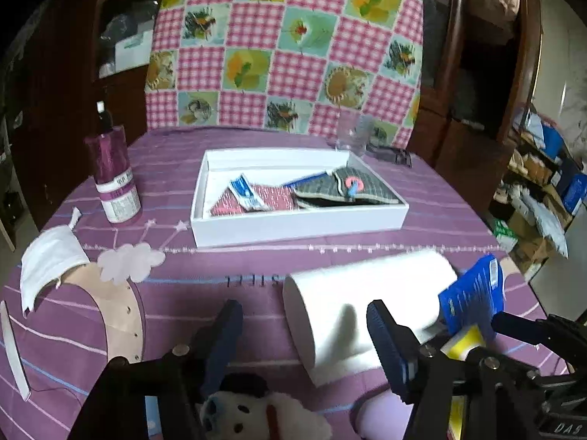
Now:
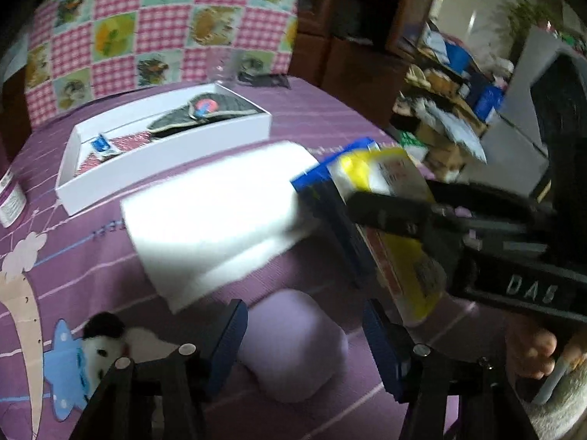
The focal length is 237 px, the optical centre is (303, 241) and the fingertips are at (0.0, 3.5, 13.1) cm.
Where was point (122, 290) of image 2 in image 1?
[257, 347]
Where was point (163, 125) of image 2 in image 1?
[311, 192]
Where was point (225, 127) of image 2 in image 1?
[371, 212]
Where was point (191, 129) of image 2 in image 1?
[340, 207]
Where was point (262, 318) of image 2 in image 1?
[383, 408]
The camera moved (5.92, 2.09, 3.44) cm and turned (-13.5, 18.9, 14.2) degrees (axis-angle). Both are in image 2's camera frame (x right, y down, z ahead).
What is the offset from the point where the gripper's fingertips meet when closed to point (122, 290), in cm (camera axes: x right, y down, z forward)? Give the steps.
Same point in image 1: (257, 347)
Lens distortion: too large to triangulate
Depth: about 13.5 cm
Right of the camera: about -13.5 cm
Down from the camera: about 3.6 cm
Offset = (right, down, depth) - fingertips = (-13.5, 3.6, 13.5) - (0.0, 3.5, 13.1) = (-13.5, 0.1, 0.4) cm
Between the fingers? no
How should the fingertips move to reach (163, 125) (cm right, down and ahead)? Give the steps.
Same point in image 1: (311, 192)
Lens distortion: too large to triangulate
Depth: about 20.8 cm
Right of the camera: about -15.7 cm
Down from the camera: about -13.1 cm
Offset = (right, down, depth) - fingertips = (-15.7, -13.1, 20.8) - (0.0, 3.5, 13.1) = (-15.7, -16.6, 7.7) cm
Between the fingers? no
